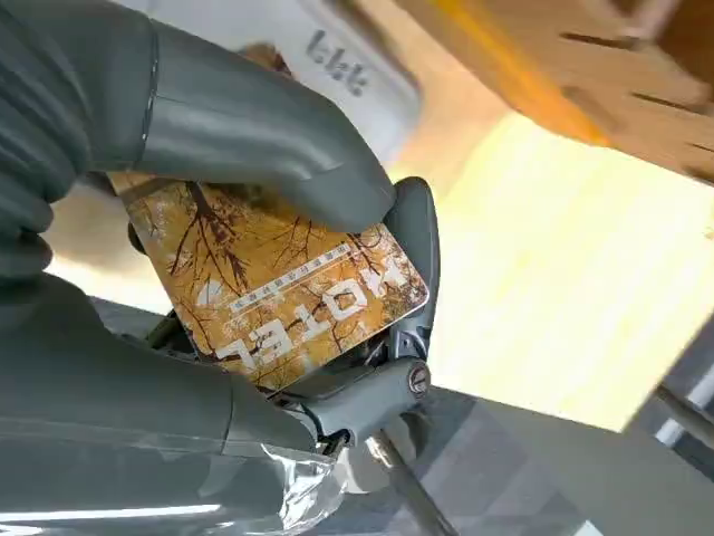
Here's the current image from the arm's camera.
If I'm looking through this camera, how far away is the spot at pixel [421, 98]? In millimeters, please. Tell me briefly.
243 millimetres, roughly.
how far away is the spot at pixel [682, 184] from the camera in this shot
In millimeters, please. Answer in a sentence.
I'd say 358 millimetres.
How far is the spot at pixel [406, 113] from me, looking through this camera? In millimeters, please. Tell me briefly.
Depth: 242 millimetres.
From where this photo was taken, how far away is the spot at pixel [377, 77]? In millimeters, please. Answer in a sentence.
The camera is 230 millimetres from the spot at pixel [377, 77].
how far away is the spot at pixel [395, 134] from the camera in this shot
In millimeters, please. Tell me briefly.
Roughly 244 millimetres from the viewpoint.
